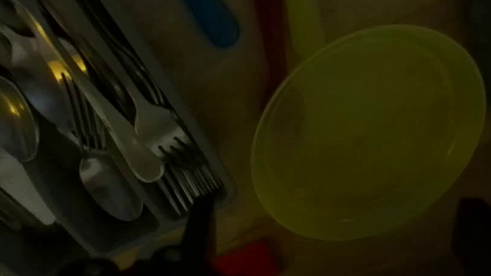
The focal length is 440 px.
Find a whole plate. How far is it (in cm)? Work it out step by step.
Position in the image: (368, 133)
Opposite edges: (278, 222), (456, 43)
Size in pixels = √((456 − 278)² + (222 − 43)²) = 252 px
Actual size ≈ 18.5 cm
Distance from the camera = focal length × actual size / size in pixels = 440 × 18.5 / 252 = 32.3 cm
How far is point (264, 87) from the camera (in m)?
0.32
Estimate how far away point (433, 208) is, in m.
0.41
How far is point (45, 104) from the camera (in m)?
0.29
